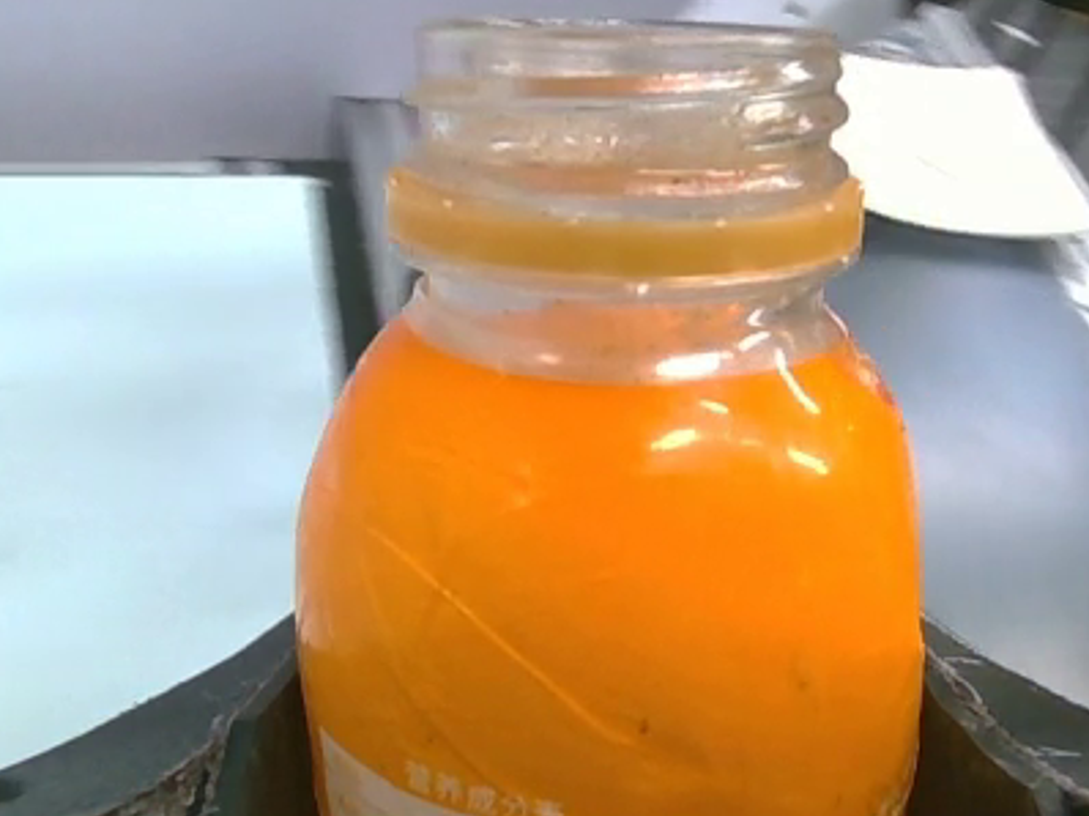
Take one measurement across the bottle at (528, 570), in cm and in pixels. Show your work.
Actual size ≈ 5.5 cm
Edges: (299, 570), (917, 570)
Apparent size = 917 − 299 = 618 px
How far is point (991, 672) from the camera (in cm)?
10.7
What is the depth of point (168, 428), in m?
0.561
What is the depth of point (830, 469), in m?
0.087
